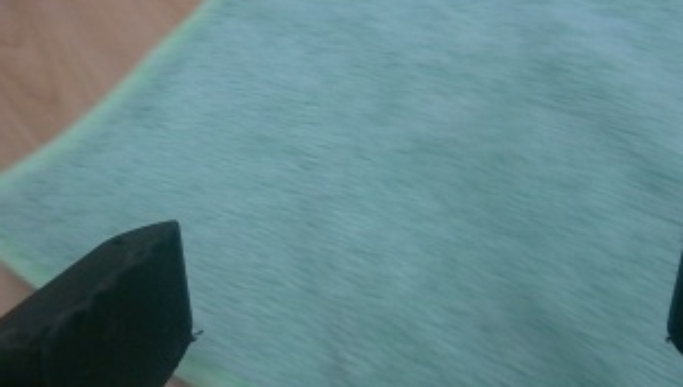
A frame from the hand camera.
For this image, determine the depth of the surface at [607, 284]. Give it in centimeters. 12.9 cm
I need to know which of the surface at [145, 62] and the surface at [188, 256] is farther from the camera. the surface at [145, 62]
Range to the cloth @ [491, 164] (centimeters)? 15.2 cm
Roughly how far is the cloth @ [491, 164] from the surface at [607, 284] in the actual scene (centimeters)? 4.9 cm
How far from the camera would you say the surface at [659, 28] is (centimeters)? 16.9 cm
